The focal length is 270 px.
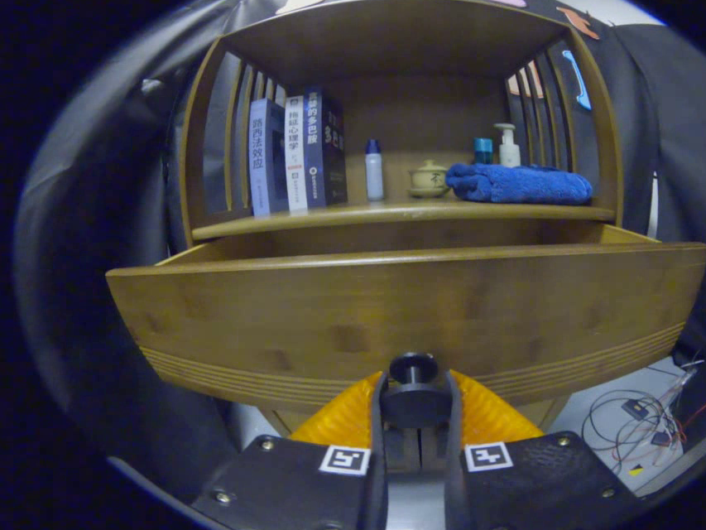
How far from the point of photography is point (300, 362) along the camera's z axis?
0.511ft

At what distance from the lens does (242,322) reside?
0.509 ft

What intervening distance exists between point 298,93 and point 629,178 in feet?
3.322

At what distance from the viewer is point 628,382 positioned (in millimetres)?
555

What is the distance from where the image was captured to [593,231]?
235mm

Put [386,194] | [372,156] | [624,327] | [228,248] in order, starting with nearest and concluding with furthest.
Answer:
[624,327] < [228,248] < [372,156] < [386,194]

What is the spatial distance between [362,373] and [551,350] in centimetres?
11.9

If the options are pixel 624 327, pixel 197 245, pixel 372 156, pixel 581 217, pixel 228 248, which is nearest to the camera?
pixel 624 327

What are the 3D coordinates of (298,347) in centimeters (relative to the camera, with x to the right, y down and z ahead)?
(-3.4, 5.5, 15.2)

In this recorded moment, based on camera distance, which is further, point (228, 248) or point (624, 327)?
point (228, 248)

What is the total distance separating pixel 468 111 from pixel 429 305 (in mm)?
617

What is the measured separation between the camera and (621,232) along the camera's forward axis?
182 millimetres

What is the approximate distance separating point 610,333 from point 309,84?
754 millimetres

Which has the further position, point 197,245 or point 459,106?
point 459,106

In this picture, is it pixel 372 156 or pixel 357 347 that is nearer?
pixel 357 347

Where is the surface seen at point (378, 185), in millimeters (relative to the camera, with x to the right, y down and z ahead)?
(42, -170, 482)

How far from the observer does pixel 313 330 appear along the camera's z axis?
0.478ft

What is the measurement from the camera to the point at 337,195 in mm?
516

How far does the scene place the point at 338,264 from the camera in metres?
0.130

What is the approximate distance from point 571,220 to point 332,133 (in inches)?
17.74

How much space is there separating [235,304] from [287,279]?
44mm

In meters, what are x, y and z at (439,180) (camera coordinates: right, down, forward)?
(0.152, -0.180, 0.455)

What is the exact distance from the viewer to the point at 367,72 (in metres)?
0.480
